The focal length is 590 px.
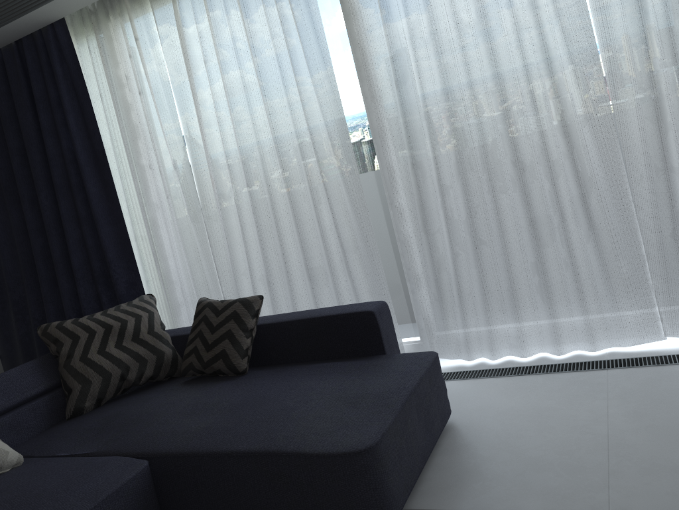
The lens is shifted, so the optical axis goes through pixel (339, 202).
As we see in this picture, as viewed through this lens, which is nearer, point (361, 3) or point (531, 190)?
point (531, 190)

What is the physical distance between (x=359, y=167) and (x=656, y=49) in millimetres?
1565

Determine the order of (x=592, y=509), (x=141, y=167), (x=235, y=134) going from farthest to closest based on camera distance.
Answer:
(x=141, y=167) → (x=235, y=134) → (x=592, y=509)

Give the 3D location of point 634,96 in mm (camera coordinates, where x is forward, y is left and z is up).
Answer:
(2633, -1325, 476)

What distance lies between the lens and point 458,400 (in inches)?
104

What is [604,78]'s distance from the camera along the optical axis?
284 centimetres

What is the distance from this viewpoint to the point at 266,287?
3633 millimetres

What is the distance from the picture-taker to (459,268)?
9.92 ft

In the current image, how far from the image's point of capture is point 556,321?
283 cm

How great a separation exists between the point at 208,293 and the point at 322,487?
7.08 feet

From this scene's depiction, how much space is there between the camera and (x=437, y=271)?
120 inches

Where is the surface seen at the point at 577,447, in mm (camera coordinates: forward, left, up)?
(2028, -823, -846)

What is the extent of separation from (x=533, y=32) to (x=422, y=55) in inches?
21.3

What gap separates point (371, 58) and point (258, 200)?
43.0 inches

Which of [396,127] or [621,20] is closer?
[621,20]

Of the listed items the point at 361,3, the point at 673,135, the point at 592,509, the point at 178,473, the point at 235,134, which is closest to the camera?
the point at 592,509

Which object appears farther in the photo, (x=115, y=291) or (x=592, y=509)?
(x=115, y=291)

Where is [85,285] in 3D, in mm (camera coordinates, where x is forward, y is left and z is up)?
(4099, 1775, -577)

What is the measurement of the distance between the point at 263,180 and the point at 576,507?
7.79ft

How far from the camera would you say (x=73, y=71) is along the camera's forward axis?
3906mm

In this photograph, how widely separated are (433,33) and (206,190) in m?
1.71

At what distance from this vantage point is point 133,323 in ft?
9.68

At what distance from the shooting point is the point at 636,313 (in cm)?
271
